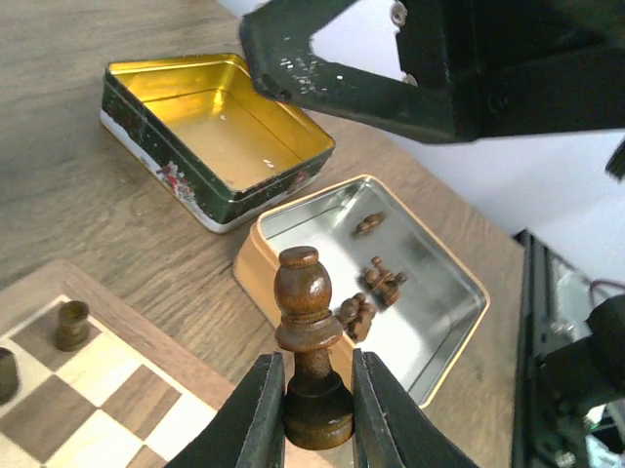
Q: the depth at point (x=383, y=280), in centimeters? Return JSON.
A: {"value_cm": 37.8}
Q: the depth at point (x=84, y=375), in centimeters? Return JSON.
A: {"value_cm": 20.3}
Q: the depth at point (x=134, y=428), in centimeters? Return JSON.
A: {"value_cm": 19.8}
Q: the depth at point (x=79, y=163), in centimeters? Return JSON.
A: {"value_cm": 31.5}
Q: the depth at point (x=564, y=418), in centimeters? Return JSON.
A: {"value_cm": 38.7}
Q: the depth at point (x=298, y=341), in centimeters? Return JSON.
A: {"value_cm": 8.0}
